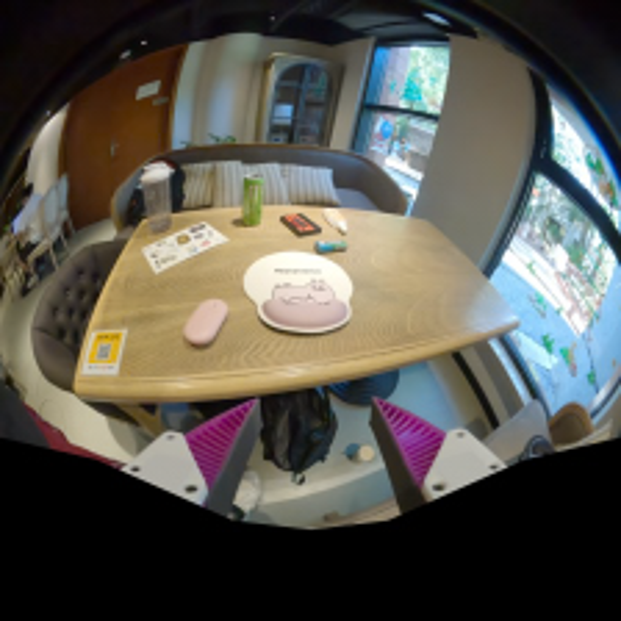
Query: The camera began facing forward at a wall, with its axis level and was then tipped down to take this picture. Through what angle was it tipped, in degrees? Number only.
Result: 46
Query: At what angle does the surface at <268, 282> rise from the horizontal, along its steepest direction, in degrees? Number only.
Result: 1
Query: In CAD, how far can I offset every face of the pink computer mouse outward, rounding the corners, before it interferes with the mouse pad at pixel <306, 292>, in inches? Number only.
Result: 2.2
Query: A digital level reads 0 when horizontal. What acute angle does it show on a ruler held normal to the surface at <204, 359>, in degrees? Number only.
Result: 90
